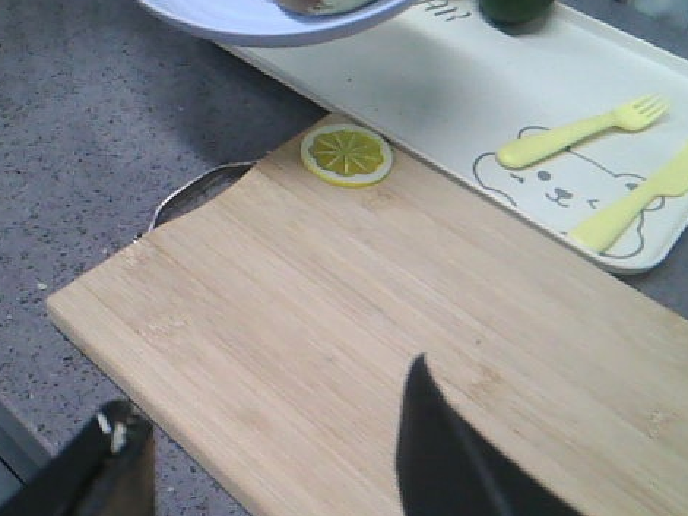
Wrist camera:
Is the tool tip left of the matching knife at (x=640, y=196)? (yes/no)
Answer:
Yes
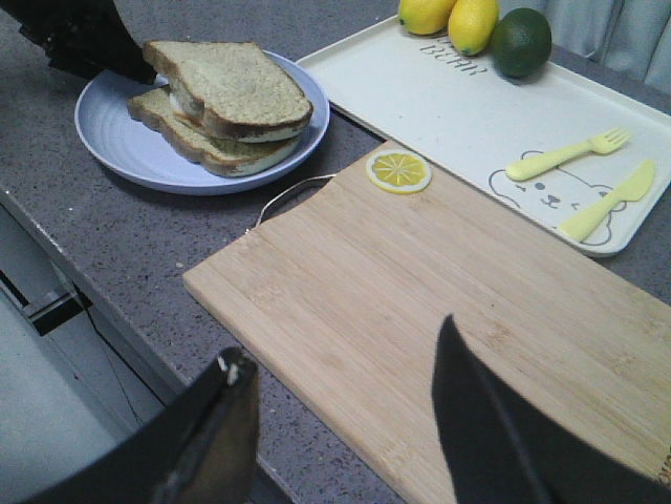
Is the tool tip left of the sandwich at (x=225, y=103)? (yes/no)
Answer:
No
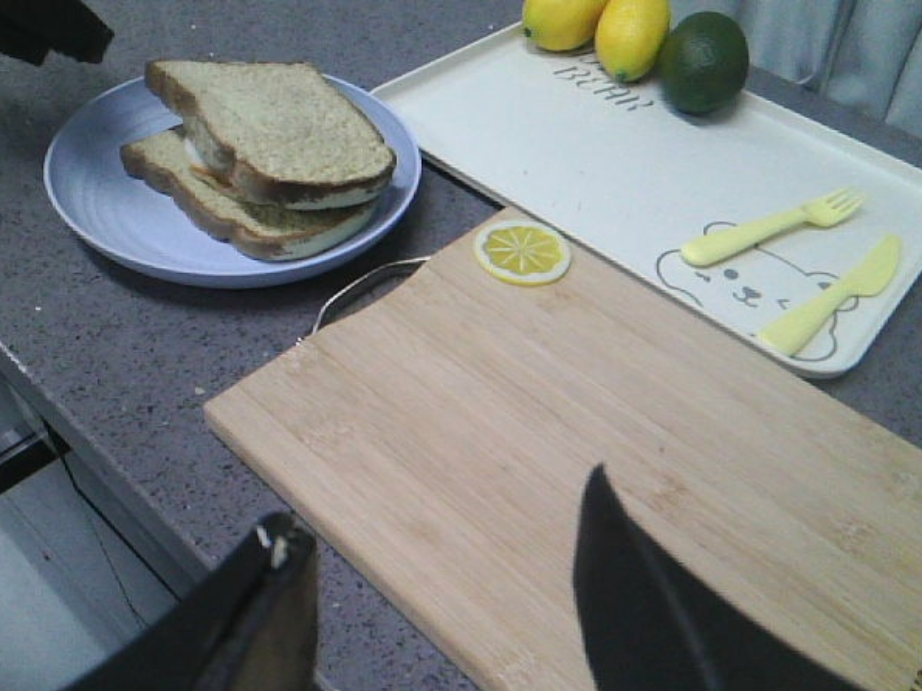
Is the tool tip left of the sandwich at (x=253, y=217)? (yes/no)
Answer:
No
